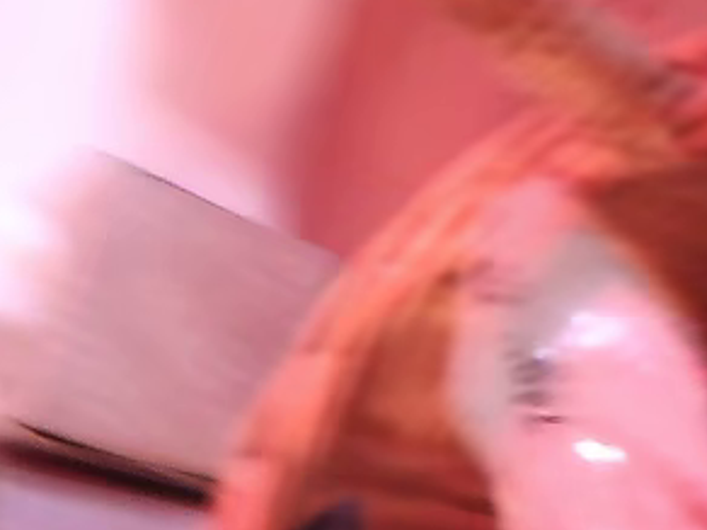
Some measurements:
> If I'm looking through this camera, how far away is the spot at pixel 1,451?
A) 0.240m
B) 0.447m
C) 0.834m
B
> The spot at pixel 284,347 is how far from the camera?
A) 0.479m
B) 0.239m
A
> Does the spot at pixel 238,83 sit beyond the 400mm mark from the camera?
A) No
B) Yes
B
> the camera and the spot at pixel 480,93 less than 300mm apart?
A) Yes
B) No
B
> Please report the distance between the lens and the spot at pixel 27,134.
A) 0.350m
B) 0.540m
B
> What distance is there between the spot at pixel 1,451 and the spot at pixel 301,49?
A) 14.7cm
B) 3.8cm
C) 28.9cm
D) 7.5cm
C
